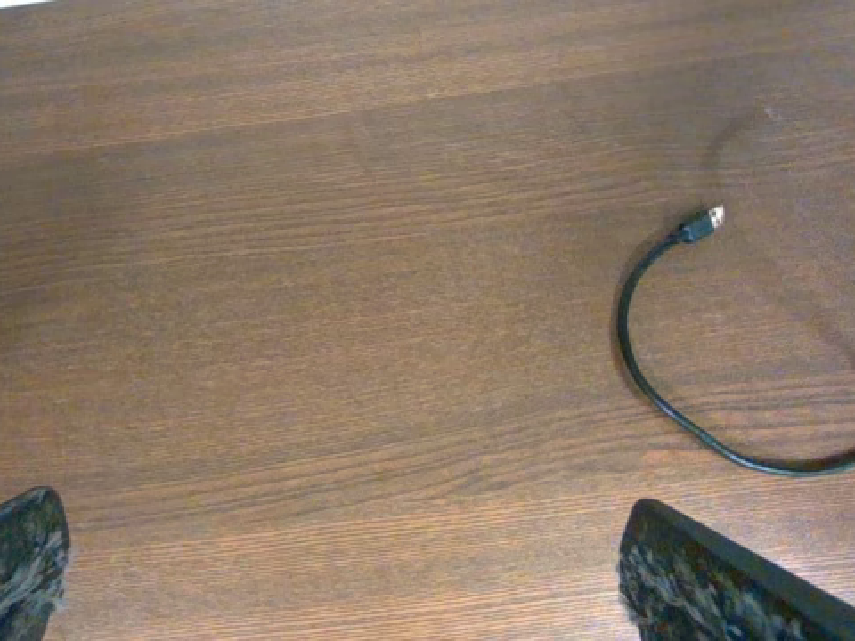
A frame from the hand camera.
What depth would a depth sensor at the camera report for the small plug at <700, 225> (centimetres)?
37.3 centimetres.
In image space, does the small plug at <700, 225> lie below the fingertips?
No.
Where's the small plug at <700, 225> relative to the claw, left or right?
Right.
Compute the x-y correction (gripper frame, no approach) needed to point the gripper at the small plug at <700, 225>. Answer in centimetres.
22.4 centimetres right and 3.6 centimetres down.
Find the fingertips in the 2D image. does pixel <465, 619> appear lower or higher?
Lower.
